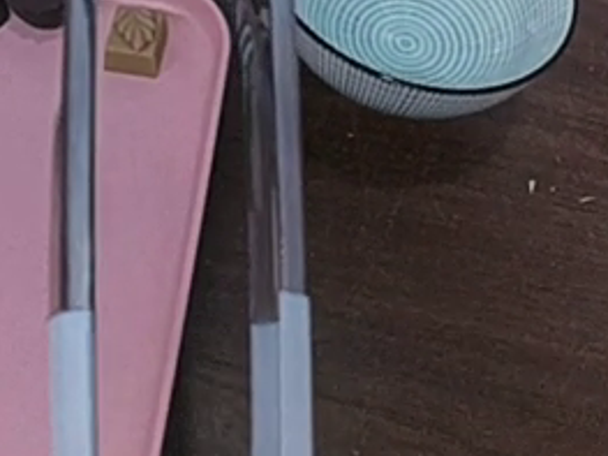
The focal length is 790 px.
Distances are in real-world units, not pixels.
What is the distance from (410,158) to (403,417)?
0.094 m

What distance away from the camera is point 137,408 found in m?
0.232

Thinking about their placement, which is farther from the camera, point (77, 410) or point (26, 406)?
point (26, 406)

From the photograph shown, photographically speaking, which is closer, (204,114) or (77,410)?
(77,410)

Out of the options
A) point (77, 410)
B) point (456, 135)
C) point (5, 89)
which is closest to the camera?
point (77, 410)

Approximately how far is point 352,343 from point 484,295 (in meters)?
0.050

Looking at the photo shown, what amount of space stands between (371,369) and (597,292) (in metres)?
0.090

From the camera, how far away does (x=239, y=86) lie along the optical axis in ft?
0.943

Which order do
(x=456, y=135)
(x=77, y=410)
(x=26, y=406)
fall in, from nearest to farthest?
1. (x=77, y=410)
2. (x=26, y=406)
3. (x=456, y=135)

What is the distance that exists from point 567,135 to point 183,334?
0.548 feet

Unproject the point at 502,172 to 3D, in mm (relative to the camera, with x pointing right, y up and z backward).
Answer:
(75, 19, -289)

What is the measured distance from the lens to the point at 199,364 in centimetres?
24.3

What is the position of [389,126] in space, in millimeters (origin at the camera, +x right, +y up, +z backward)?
(32, 37, -290)

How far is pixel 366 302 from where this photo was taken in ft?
0.854

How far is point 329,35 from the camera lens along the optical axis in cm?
28.1

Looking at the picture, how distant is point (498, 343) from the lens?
261 millimetres

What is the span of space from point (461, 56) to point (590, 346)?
0.381 feet

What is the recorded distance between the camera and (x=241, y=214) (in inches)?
10.53

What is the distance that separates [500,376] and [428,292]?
0.123 ft

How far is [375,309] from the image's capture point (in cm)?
26.0

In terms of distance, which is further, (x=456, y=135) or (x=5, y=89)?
(x=456, y=135)

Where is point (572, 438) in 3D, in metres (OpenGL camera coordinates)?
(0.091, -0.072, -0.250)

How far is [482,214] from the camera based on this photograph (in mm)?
281
